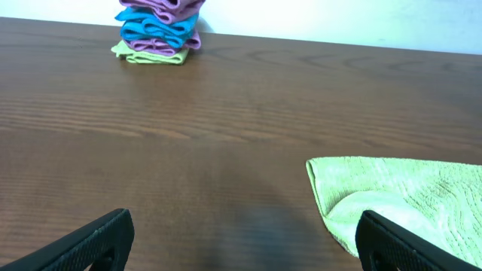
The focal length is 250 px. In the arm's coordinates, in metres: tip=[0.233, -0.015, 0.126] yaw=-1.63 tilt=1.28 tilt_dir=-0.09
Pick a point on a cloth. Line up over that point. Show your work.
Cloth: at (143, 57)
Spot straight below the gripper: below the picture
Error right in the picture: about -0.168 m
Error up in the picture: about 0.368 m
Picture right, in the arm's axes = (cos(yaw), sin(yaw)) = (cos(-1.63), sin(-1.63)) = (-0.059, -0.998)
Picture up, in the arm's axes = (-sin(yaw), cos(yaw)) = (0.998, -0.059)
Move = error right * picture right + error up * picture up = -0.168 * (-0.059, -0.998) + 0.368 * (0.998, -0.059) = (0.377, 0.146) m
Goal = tip + move = (0.233, -0.015) + (0.377, 0.146) = (0.610, 0.131) m
Length of the move = sqrt(0.377^2 + 0.146^2) = 0.404 m
Lined up before the move (within 0.02 m)? 0.404 >= 0.02, so no
